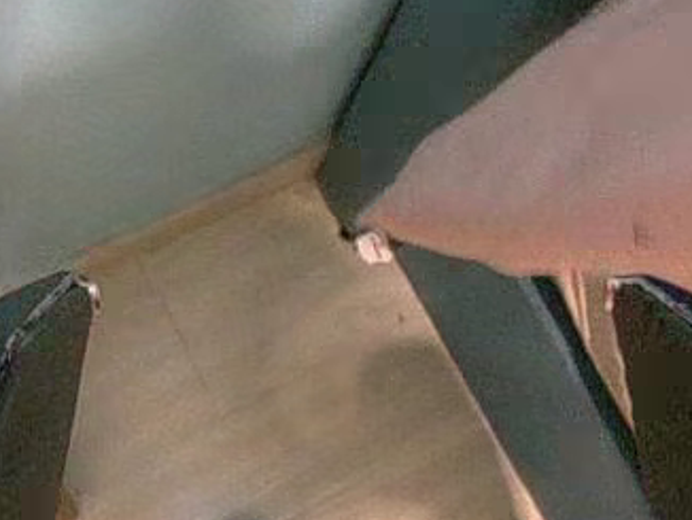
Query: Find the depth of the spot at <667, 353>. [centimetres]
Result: That's 9.9 centimetres.
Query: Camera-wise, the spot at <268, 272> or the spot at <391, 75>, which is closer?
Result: The spot at <391, 75>.
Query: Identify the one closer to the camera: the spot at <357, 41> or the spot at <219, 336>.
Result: The spot at <357, 41>, it seems.
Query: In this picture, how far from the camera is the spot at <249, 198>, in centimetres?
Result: Around 79.9 centimetres.
